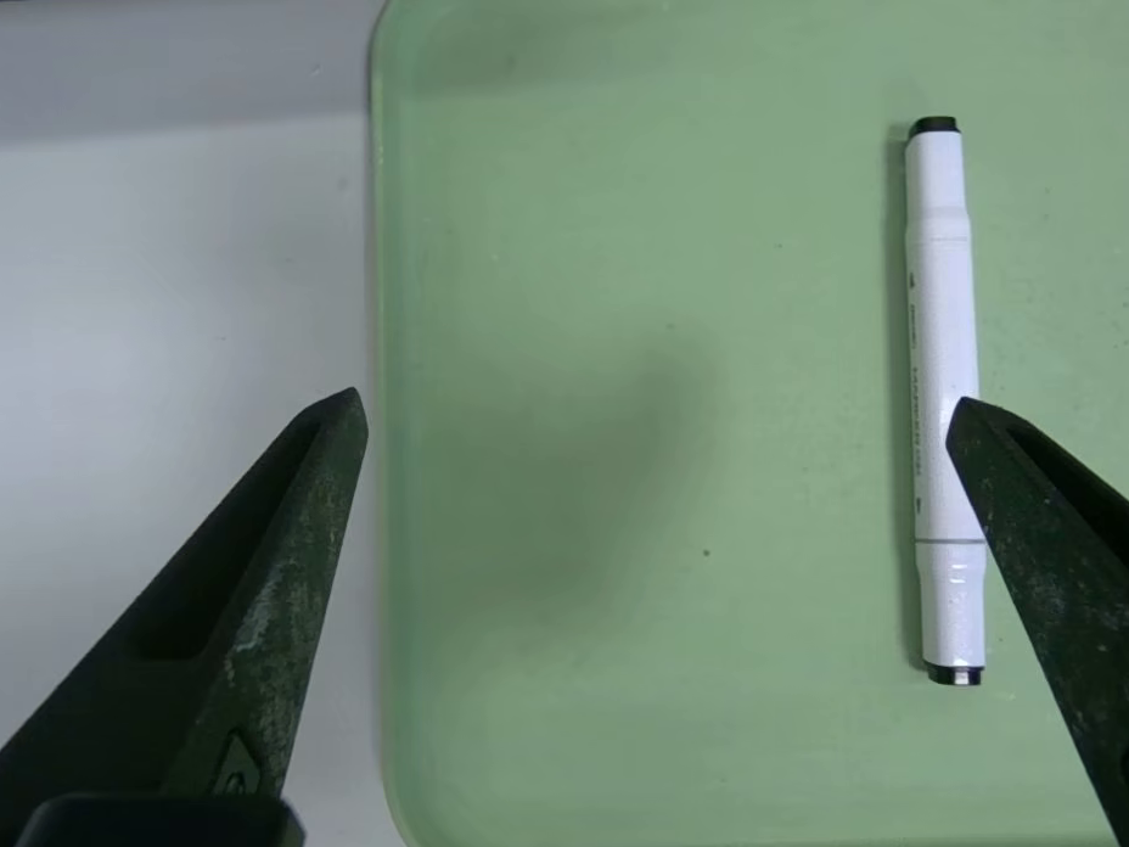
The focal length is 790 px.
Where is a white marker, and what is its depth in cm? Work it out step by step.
Pixel: (951, 549)
Endpoints: (931, 117), (956, 685)
Apparent size = sqrt((956 - 931)^2 + (685 - 117)^2) = 569 px
Actual size ≈ 15.7 cm
Depth = focal length * actual size / apparent size = 790 * 15.7 / 569 = 21.8 cm
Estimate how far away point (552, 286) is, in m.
0.23
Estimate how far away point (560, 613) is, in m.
0.22
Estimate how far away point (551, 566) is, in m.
0.22
